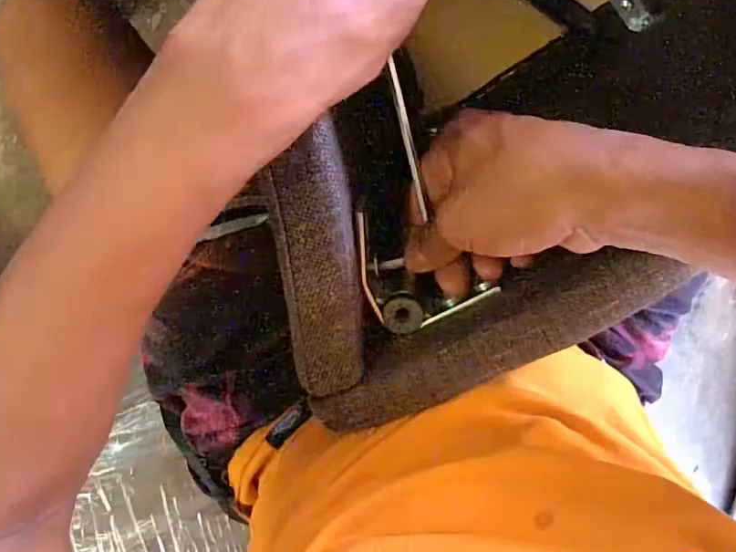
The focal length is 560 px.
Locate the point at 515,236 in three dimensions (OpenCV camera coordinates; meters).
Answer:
(0.062, -0.016, 0.232)

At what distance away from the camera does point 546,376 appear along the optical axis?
312 mm

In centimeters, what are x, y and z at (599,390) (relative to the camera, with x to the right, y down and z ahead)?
(14.1, 7.3, 32.0)

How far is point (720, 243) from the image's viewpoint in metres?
0.186

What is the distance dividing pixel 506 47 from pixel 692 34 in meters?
0.215

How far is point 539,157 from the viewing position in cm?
21.1

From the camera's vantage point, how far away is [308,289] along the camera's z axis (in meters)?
0.261

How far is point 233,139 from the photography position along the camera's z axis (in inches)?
6.60

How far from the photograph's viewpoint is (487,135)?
0.766 feet

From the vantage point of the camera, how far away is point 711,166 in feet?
0.584

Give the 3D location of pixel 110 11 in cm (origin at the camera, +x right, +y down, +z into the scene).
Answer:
(-19.4, -19.1, 35.0)

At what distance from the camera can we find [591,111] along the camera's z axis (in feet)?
1.787

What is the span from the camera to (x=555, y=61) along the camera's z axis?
0.526 metres
